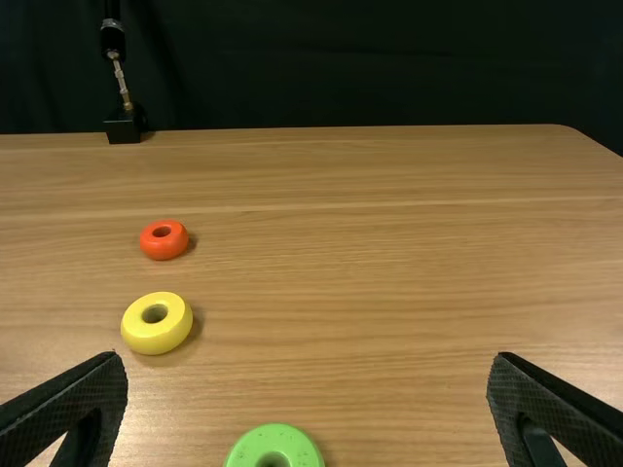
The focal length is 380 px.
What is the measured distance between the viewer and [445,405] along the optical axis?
23.5 cm

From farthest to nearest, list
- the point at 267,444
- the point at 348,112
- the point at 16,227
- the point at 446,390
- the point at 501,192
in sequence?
the point at 348,112 → the point at 501,192 → the point at 16,227 → the point at 446,390 → the point at 267,444

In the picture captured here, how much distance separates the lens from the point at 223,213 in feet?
1.33

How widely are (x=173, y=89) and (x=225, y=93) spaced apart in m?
0.09

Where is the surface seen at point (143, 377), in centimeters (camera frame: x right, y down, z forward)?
(-10.8, 9.6, 25.1)

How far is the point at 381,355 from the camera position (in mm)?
264

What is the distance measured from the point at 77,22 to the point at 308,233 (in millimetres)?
558

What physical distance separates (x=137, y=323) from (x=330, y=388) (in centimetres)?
13.9

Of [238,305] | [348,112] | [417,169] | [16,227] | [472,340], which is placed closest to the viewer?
[472,340]

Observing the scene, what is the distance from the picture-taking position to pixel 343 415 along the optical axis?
23.0 cm

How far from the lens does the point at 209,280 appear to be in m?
0.33

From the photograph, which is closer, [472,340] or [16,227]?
[472,340]

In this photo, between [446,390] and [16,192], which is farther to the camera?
[16,192]

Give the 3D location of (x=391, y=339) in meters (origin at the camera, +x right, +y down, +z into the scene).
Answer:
(0.063, 0.076, 0.276)

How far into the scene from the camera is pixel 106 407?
0.09 meters

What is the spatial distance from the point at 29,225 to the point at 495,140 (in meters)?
0.61

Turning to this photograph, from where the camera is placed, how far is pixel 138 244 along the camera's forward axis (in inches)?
14.35

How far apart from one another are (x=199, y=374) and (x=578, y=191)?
0.46 m

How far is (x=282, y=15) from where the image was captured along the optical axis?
0.59m

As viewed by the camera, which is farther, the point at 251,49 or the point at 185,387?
the point at 251,49

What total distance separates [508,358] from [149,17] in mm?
702

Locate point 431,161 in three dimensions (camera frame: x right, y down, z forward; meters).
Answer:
(0.168, -0.099, 0.503)

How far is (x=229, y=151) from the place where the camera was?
530mm
